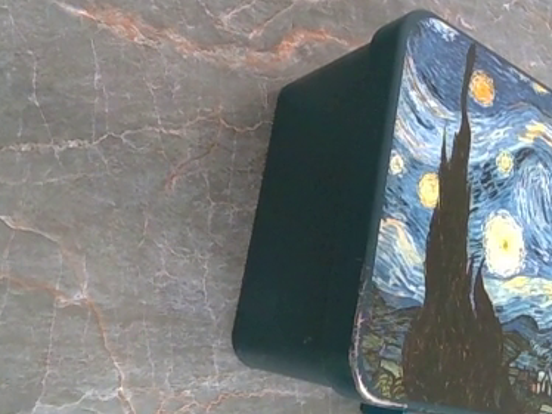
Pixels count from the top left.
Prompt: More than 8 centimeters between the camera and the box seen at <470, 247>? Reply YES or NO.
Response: YES

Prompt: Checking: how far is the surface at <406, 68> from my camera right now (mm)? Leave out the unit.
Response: 189

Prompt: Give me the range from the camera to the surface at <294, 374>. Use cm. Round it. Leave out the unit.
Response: 20

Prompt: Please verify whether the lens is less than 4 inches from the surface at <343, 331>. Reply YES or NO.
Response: NO

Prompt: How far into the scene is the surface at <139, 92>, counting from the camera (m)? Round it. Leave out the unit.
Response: 0.22

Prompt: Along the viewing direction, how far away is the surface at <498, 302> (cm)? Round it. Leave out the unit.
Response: 20

